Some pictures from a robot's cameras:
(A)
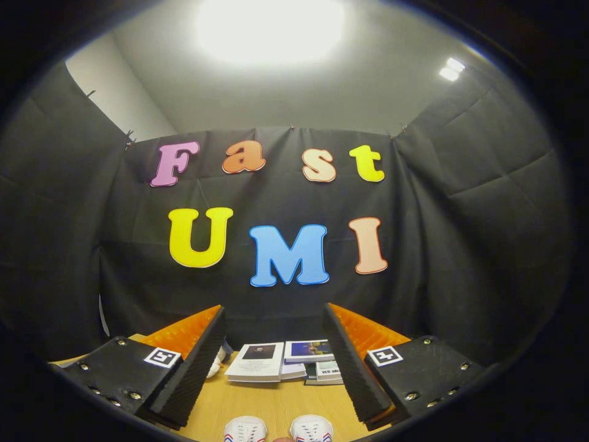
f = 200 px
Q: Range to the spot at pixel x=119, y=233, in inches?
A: The spot at pixel x=119, y=233 sits about 30.8 inches away.
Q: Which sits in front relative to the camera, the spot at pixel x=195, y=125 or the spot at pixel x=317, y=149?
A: The spot at pixel x=317, y=149 is the nearer one.
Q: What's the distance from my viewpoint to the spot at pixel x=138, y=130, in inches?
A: Roughly 56.3 inches from the viewpoint.
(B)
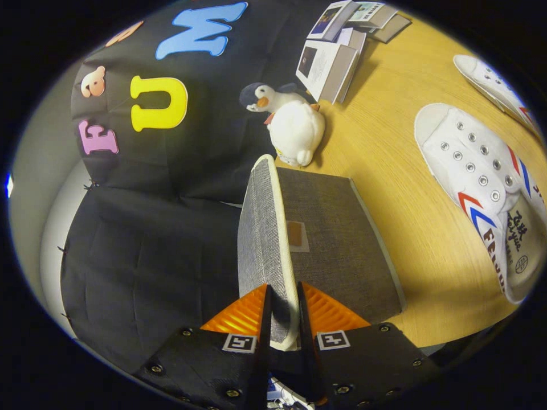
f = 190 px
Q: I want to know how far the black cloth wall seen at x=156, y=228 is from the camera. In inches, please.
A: About 33.8 inches.
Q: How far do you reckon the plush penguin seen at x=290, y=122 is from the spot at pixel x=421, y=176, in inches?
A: It's about 12.1 inches.
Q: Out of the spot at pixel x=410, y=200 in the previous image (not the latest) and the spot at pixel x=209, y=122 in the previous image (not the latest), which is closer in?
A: The spot at pixel x=410, y=200 in the previous image (not the latest), I think.
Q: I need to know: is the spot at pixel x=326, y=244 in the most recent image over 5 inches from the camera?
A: Yes
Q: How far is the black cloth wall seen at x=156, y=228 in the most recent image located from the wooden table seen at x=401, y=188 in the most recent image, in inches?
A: That's roughly 41.1 inches.
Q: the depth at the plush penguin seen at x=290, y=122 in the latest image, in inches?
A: Approximately 15.3 inches.
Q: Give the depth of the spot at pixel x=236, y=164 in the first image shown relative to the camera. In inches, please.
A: About 38.8 inches.
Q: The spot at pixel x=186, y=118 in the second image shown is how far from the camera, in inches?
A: Around 26.5 inches.
